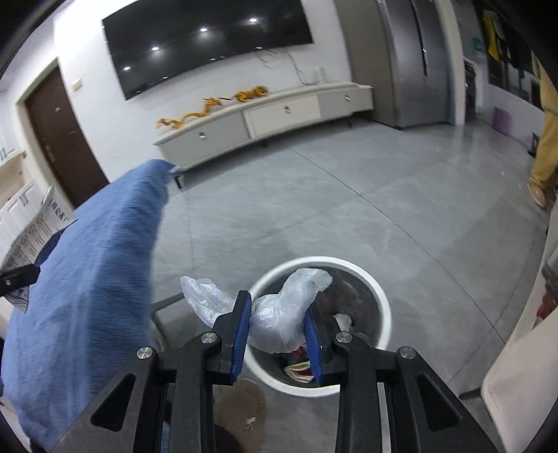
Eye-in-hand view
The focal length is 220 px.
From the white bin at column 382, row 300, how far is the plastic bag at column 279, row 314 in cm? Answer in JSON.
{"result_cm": 27}
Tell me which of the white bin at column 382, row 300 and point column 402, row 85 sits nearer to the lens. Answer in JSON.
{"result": "white bin at column 382, row 300"}
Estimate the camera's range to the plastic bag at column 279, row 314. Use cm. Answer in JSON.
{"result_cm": 11}
